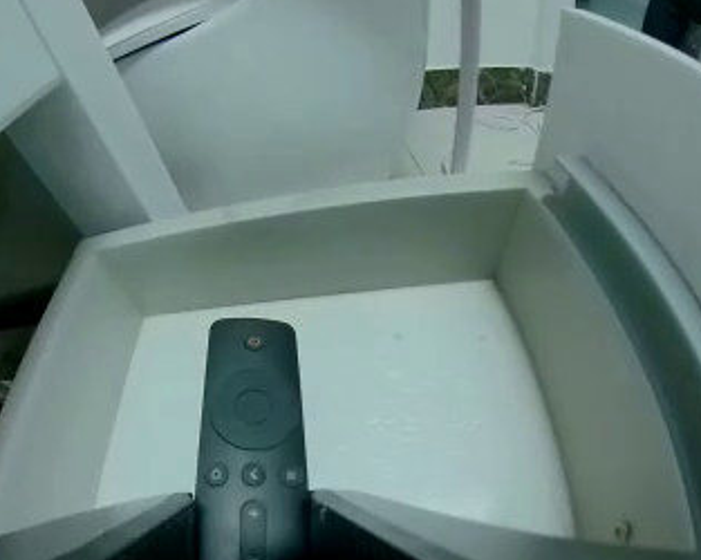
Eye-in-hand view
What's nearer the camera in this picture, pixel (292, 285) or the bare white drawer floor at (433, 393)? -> the bare white drawer floor at (433, 393)
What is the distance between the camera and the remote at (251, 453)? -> ~10.5 centimeters
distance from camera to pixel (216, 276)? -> ~15.5 centimeters
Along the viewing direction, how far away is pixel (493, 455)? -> ~12.8 centimeters
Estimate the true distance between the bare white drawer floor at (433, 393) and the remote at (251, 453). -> ~7.9 centimeters
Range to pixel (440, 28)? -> ~75.4 centimeters
